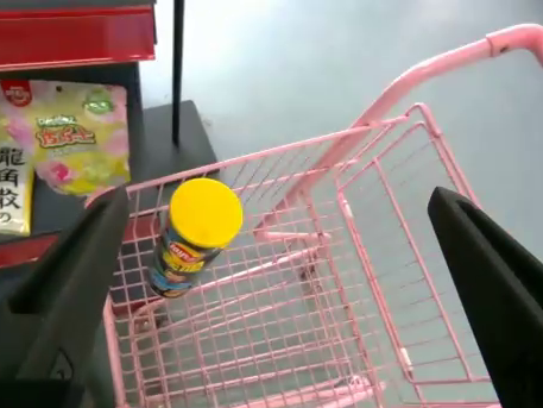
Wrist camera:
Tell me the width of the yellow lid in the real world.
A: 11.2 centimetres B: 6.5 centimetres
B
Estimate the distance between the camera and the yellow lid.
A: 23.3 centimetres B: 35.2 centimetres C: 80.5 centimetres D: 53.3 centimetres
B
